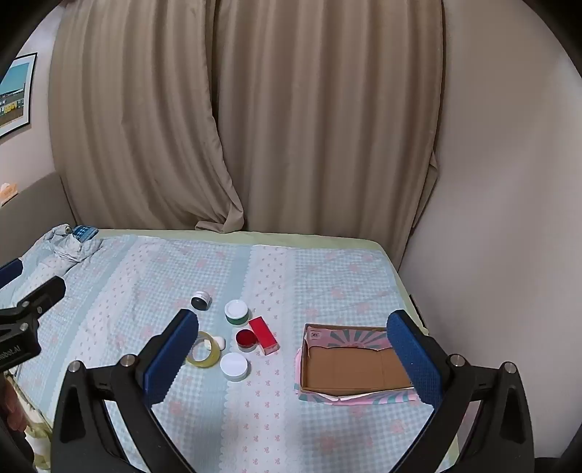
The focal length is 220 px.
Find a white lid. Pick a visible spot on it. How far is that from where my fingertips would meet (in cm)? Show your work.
Where the fingertips would meet: pixel (292, 309), depth ≈ 12.9 cm
White lid: pixel (236, 312), depth ≈ 60.3 cm
Ahead = object depth - fingertip depth = 60.3 - 12.9 = 47.4 cm
Right of the fingertips ≈ -15.4 cm
Down from the fingertips ≈ 14.5 cm
Total distance = √(ahead² + right² + down²) = √(47.4² + (-15.4)² + 14.5²) = 51.9 cm
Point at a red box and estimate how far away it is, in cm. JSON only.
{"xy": [263, 335], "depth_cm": 56.0}
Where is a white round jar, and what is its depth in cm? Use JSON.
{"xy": [234, 366], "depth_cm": 48.4}
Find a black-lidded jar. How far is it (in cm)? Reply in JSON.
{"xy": [200, 300], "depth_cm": 63.3}
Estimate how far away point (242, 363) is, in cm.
49.2
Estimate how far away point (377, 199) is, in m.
0.975
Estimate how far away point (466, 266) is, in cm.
59.6
